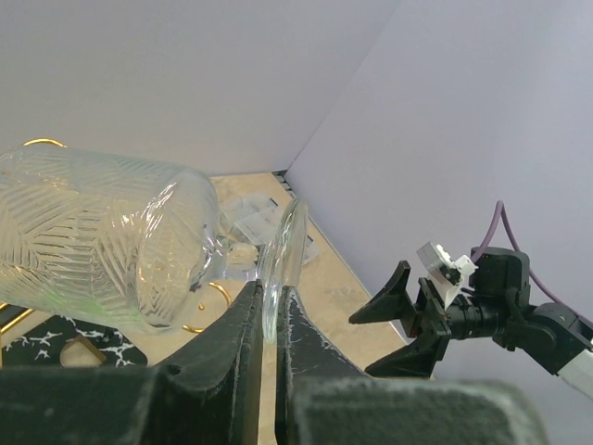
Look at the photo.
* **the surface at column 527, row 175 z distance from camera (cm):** 76
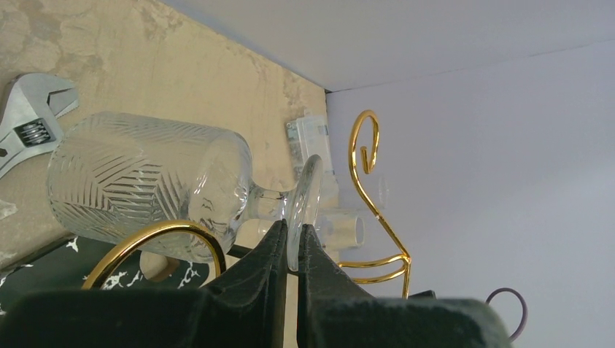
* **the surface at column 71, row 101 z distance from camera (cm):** 29
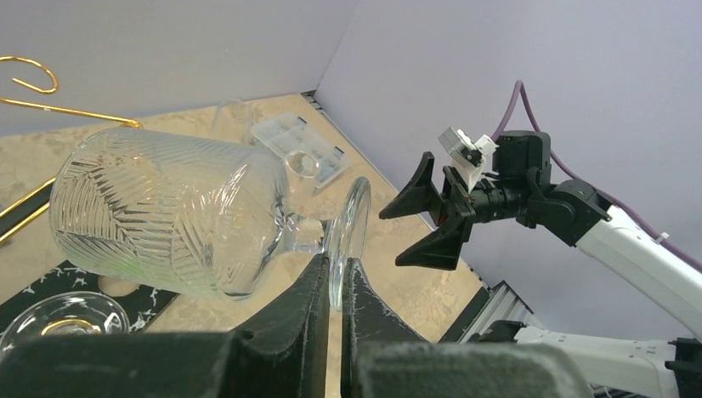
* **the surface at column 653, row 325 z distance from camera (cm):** 70
